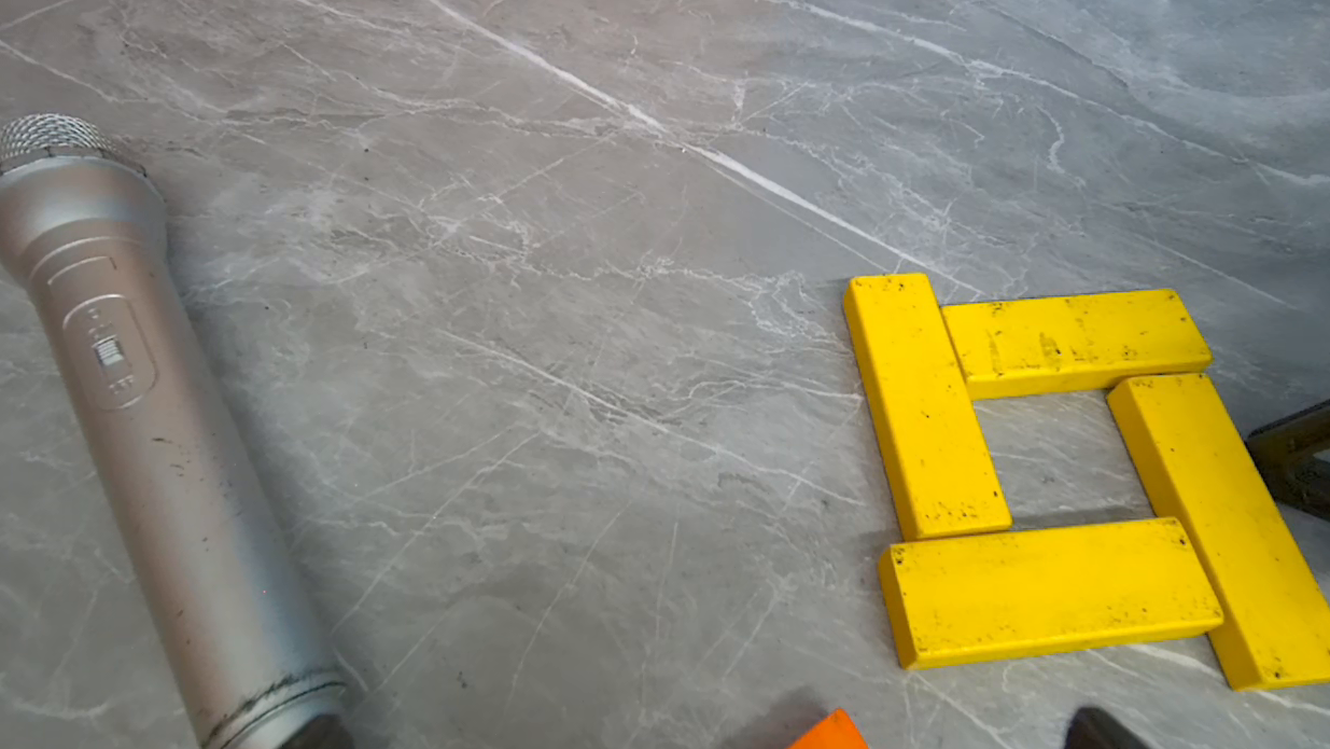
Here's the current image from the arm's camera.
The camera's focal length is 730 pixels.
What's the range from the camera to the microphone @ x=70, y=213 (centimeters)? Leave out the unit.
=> 22.3
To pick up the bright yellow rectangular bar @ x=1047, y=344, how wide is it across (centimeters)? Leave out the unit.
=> 3.3
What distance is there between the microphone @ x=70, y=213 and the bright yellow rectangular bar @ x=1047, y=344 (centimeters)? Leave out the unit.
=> 31.7
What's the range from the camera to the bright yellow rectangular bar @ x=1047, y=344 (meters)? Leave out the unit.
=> 0.250
